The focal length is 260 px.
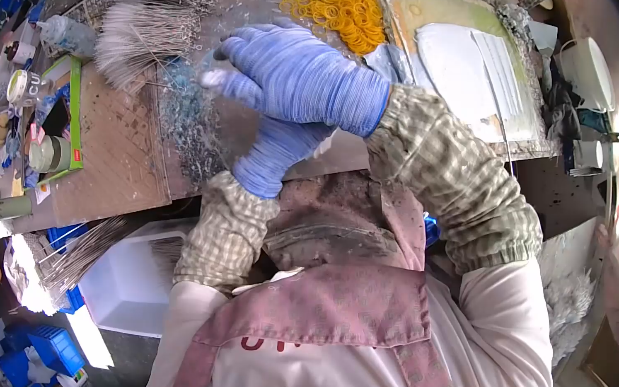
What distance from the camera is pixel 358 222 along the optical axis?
44.4 centimetres

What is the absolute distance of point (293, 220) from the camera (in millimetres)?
472

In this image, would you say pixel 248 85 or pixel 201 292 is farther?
pixel 201 292

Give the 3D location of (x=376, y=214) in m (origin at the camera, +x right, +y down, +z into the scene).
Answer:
(0.125, 0.037, 0.461)

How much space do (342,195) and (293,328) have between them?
31.5 centimetres

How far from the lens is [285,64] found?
0.602 feet

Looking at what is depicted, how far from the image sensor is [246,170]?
0.924 ft

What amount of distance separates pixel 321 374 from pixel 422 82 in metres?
0.458

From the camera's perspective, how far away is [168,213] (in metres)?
0.758

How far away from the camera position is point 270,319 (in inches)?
8.56

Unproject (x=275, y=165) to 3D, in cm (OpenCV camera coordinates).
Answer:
(-3.7, -3.1, 27.8)

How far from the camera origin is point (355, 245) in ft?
1.241

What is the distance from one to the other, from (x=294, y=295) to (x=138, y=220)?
68.7cm

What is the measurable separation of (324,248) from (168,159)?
0.324 meters

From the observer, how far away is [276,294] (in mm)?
247

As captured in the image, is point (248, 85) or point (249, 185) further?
point (249, 185)

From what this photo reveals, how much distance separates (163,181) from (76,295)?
2.579ft

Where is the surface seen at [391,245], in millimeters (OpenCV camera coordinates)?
(142, 86, 417)

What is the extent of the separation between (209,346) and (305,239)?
22.1 cm

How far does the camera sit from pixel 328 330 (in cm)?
19.9
